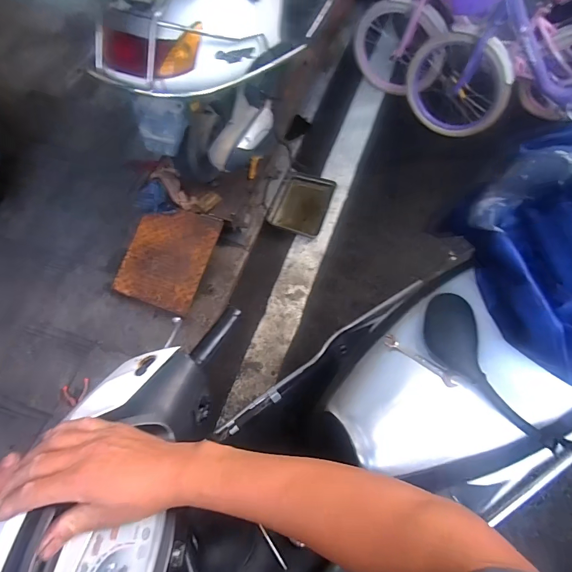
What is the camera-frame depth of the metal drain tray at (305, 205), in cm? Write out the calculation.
Edge pixels: (312, 176), (292, 233)
True size across the line of sight ≈ 28.8 cm
Size in the image = √((312 - 292)² + (233 - 176)²) = 60 px
Focal length ≈ 370 px
Depth = focal length × true size / size in the image = 370 × 28.8 / 60 = 177.6 cm
